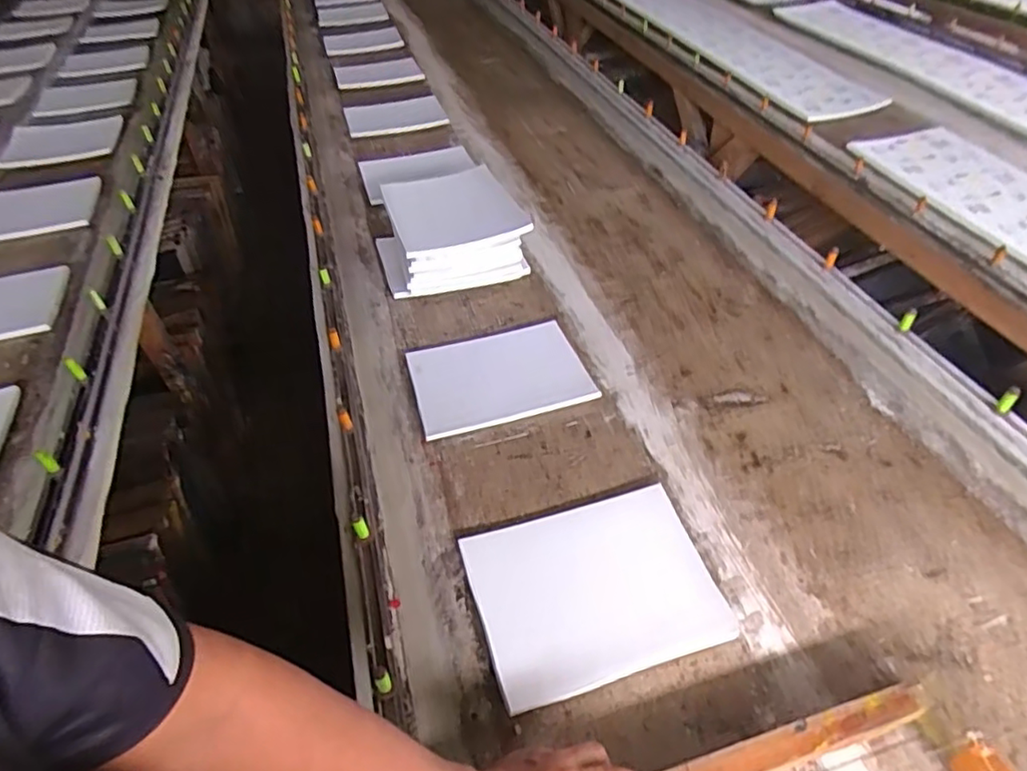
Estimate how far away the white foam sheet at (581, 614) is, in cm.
74.5
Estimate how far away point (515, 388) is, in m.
1.010
